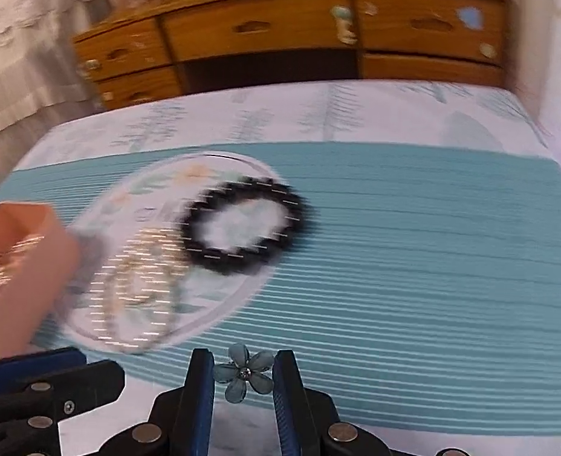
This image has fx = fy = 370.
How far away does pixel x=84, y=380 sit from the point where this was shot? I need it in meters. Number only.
0.114
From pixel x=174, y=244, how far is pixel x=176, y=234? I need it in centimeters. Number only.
1.0
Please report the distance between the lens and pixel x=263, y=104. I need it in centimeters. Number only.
39.8
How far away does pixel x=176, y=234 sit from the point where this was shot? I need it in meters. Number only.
0.265
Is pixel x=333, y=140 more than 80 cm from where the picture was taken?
no
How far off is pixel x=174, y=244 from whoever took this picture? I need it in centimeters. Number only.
25.8
